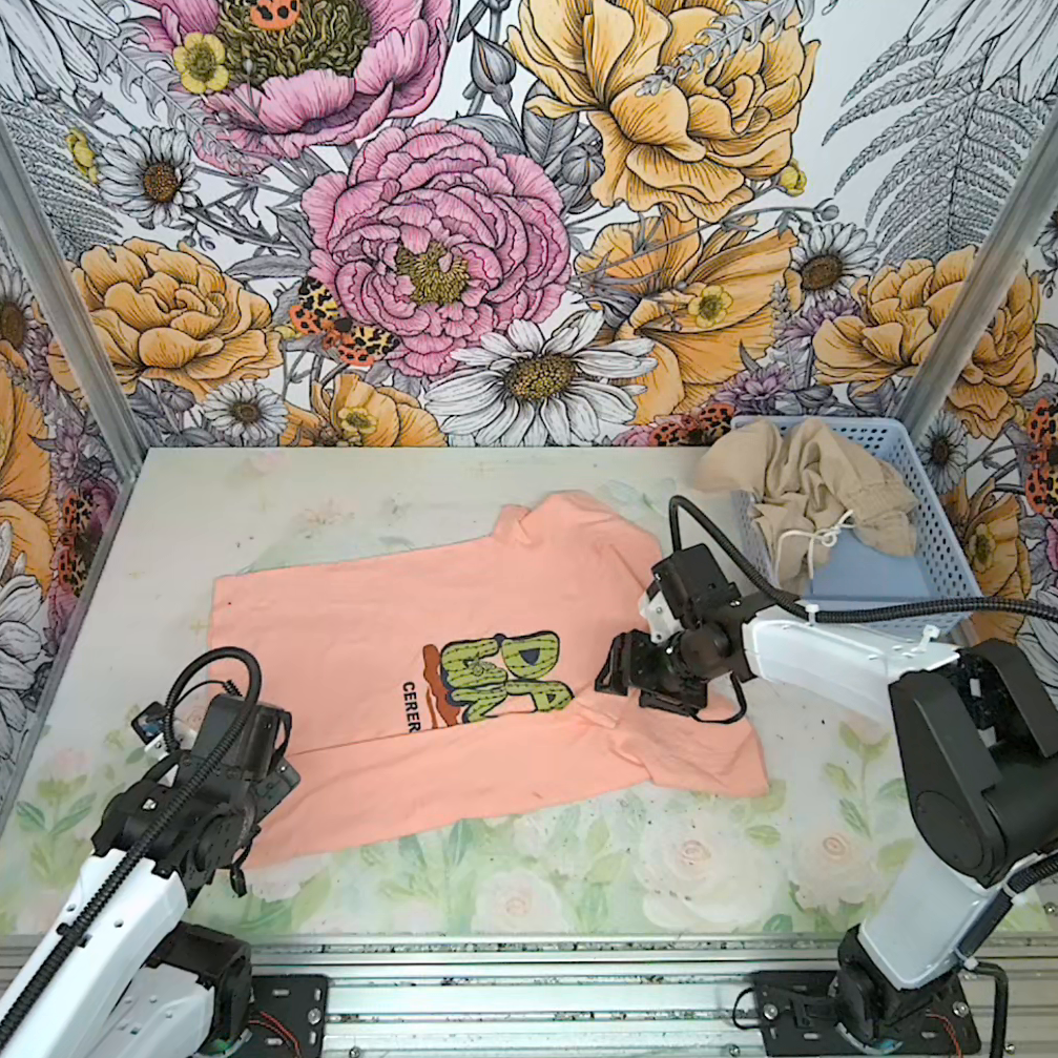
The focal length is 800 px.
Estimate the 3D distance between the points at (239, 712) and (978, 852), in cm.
52.0
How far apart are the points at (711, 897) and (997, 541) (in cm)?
60.8
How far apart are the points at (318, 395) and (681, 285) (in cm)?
54.2
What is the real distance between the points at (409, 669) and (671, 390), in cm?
57.3
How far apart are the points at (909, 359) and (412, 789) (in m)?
0.918
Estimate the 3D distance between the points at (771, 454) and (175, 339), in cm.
84.9
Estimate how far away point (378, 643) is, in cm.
102.6
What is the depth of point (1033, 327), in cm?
96.9
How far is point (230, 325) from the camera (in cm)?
110.2
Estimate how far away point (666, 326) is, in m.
1.104
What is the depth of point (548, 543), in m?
1.117
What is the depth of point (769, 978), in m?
0.772
